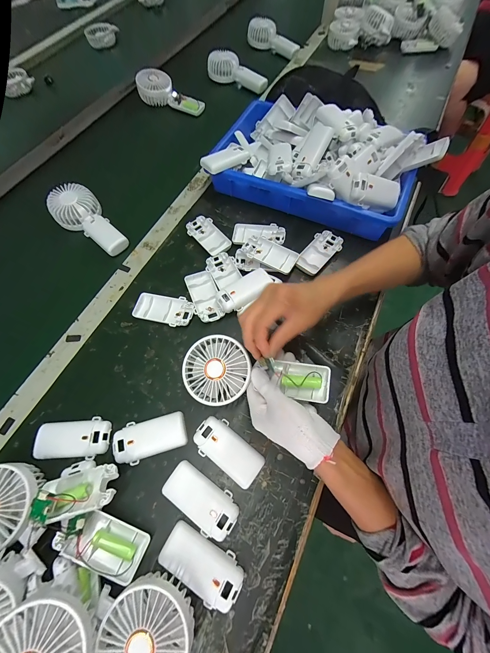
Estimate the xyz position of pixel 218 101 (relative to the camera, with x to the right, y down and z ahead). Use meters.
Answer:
(-0.097, -0.828, 0.937)

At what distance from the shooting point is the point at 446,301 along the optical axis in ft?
0.757

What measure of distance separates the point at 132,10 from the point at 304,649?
2.400 m

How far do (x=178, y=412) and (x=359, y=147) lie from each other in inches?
20.42

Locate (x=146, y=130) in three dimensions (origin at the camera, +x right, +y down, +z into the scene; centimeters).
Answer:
(-30.2, -60.0, 78.0)

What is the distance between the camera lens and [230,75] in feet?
2.477

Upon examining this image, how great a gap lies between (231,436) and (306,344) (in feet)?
0.558

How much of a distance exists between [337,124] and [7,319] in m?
0.705

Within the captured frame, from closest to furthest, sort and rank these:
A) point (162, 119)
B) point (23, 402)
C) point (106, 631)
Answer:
1. point (106, 631)
2. point (23, 402)
3. point (162, 119)

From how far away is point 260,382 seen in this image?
0.311m

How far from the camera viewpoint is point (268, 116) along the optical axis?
1.893ft

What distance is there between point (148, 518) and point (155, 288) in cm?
33.3

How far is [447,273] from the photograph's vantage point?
30.9 cm

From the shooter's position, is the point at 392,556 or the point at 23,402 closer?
the point at 392,556

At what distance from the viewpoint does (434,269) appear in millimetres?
332

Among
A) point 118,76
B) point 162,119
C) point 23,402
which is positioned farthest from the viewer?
point 118,76

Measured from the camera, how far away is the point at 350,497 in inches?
10.24

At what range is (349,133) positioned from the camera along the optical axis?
1.466 ft

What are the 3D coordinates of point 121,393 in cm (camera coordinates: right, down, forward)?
(-18.0, 9.8, 37.1)

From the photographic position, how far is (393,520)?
0.838ft

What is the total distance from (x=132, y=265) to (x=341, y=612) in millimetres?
1220

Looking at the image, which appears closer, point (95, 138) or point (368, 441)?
point (368, 441)

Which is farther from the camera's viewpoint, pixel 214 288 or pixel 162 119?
pixel 162 119
